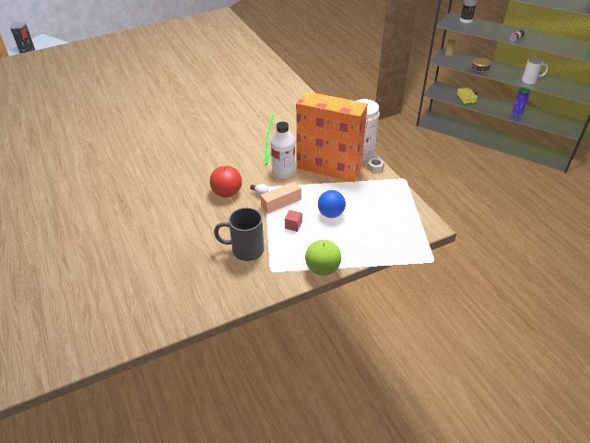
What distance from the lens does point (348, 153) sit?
4.433ft

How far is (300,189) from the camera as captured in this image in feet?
4.384

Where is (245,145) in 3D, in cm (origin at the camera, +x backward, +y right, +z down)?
(-152.7, -13.9, -21.4)

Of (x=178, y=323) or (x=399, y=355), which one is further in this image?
(x=399, y=355)

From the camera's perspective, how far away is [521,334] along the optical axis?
6.862 feet

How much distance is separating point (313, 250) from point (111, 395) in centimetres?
116.6

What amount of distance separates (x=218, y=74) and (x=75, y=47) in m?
0.595

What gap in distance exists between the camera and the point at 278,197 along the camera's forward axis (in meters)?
1.312

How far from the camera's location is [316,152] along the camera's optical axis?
1.388 m

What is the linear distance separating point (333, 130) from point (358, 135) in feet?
0.204

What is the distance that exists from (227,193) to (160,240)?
19.9 centimetres

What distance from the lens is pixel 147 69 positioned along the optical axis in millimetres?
1843

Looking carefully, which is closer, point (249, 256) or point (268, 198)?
point (249, 256)

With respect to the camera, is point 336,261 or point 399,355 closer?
point 336,261

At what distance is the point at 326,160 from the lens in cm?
139.1

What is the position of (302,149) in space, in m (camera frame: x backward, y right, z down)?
(-1.397, 0.020, -0.185)

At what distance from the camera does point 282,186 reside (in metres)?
1.339
